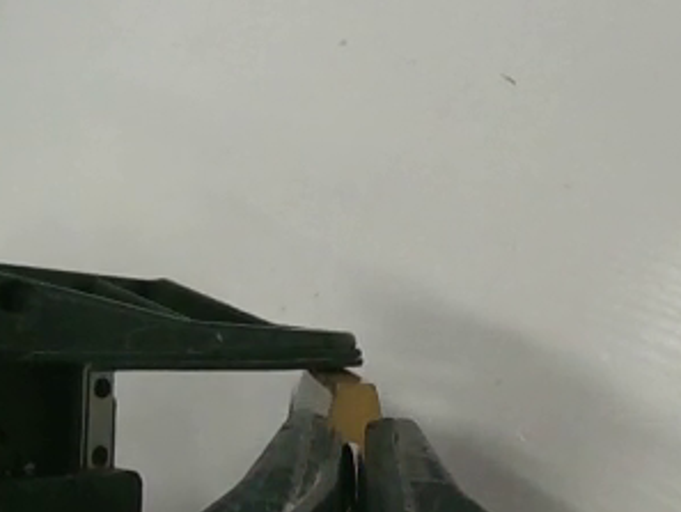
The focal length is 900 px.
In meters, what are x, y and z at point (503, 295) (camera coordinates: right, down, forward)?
(0.050, 0.012, 0.276)

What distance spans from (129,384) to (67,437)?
0.133 meters

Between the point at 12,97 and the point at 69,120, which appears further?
the point at 12,97

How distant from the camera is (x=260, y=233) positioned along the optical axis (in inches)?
14.39

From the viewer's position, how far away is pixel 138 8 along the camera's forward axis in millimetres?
501

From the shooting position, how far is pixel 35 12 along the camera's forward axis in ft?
1.952

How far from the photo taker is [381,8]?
36.2 centimetres

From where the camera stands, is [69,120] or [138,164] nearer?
[138,164]

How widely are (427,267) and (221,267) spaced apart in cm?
10.7

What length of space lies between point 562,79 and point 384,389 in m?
0.115

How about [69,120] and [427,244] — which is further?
[69,120]

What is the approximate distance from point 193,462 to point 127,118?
20.1 centimetres

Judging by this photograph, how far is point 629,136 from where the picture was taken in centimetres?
26.6

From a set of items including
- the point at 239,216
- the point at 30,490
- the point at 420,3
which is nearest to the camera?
the point at 30,490

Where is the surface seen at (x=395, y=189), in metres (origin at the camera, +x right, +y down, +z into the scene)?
(0.020, -0.023, 0.323)

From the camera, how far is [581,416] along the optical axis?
0.245 metres

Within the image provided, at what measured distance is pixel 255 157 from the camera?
38.5 centimetres

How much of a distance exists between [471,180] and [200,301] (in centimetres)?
10.3

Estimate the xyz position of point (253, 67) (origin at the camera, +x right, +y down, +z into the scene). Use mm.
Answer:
(-38, -83, 409)

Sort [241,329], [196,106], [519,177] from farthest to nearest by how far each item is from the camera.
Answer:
[196,106] → [519,177] → [241,329]

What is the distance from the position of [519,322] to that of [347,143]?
4.46 inches

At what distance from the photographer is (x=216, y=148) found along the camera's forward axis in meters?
0.406

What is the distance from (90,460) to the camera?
0.846 ft
